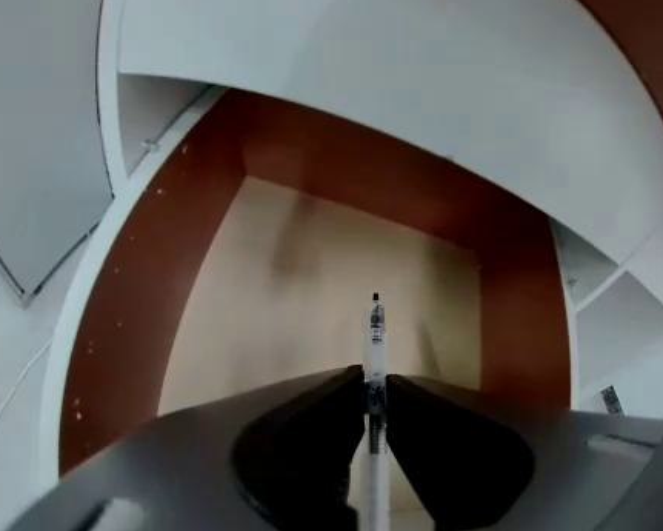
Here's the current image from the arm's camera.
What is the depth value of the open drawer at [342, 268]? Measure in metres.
0.208 metres from the camera.
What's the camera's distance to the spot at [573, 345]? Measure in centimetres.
The spot at [573, 345] sits about 11.1 centimetres away.
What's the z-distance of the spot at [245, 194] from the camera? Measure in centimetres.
It's about 21.6 centimetres away.
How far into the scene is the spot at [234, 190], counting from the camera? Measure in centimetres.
Roughly 20.6 centimetres from the viewpoint.
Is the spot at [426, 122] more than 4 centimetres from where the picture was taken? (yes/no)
yes
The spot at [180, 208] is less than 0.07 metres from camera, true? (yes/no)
no
